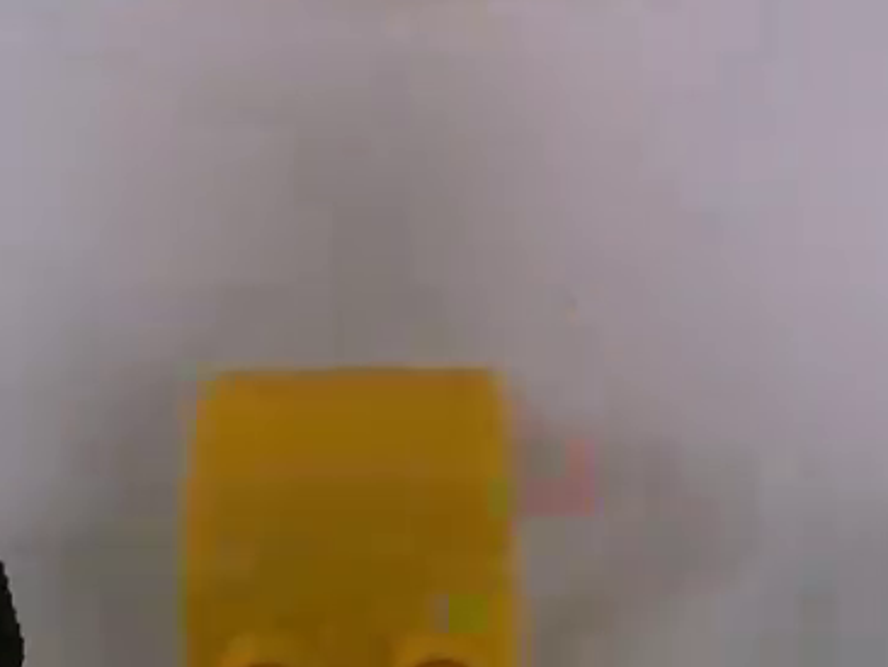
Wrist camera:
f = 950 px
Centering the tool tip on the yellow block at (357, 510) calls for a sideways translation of 0.4 inches to the left.
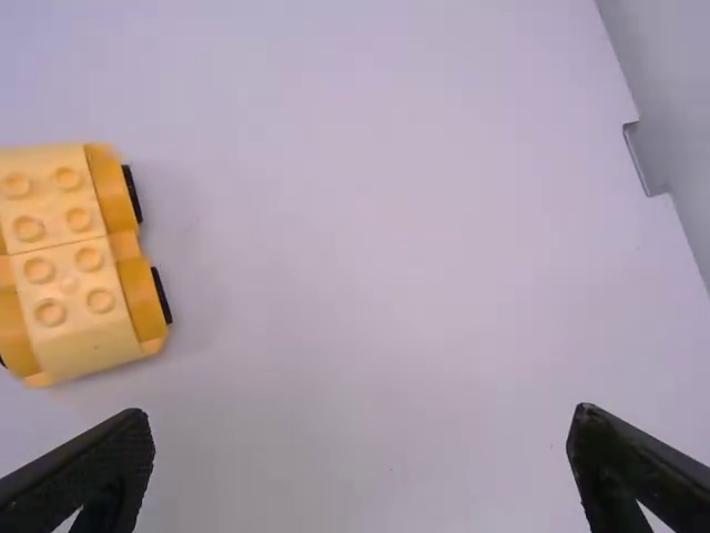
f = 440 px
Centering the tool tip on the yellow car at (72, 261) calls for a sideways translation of 4.1 inches to the left.
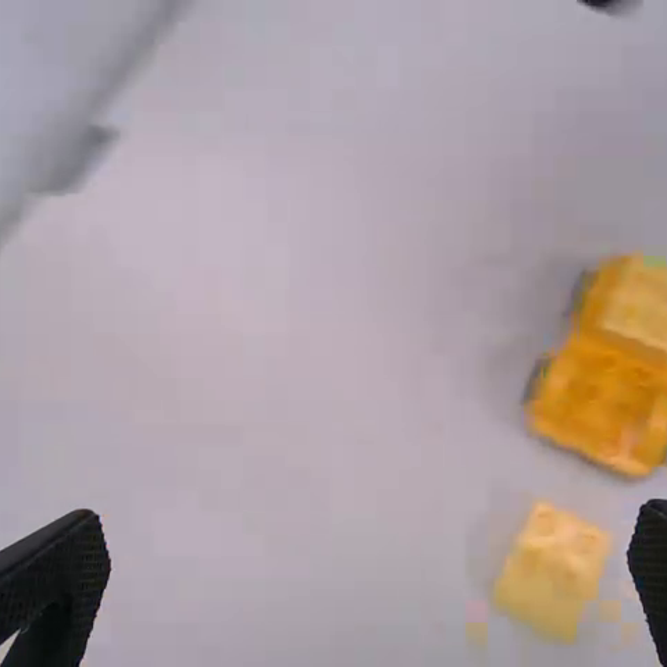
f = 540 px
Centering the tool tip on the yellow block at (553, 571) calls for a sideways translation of 2.9 inches to the right.
